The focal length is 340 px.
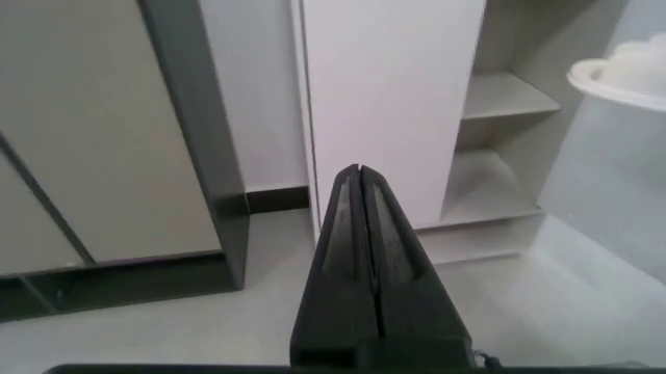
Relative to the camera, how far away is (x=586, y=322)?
2.400 feet

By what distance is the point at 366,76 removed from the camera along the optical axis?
1.745 ft

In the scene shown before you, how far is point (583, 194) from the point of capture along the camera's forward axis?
2.283 ft

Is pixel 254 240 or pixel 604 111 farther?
pixel 254 240

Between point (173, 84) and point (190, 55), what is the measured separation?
127 millimetres

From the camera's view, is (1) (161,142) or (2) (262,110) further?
(2) (262,110)

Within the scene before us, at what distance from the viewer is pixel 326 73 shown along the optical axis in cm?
52.1

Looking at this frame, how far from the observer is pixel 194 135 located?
56.2 cm

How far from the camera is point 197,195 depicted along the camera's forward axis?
613 mm

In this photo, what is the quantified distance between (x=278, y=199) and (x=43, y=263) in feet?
1.786

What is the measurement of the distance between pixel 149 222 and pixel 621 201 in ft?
2.919

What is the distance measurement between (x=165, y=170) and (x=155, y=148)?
1.76 inches

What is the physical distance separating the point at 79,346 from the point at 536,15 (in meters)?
1.210

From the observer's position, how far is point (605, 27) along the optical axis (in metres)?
0.595

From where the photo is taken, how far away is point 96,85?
47.3 cm

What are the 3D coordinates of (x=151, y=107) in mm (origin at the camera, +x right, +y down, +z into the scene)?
(-271, -126, 506)

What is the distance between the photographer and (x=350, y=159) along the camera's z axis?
0.620 metres

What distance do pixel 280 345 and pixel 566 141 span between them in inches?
28.09

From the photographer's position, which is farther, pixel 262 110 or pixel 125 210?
pixel 262 110

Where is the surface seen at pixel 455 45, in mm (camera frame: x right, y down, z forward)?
(190, -227, 524)

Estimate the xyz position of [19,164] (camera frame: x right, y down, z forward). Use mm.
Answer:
(-485, -42, 522)
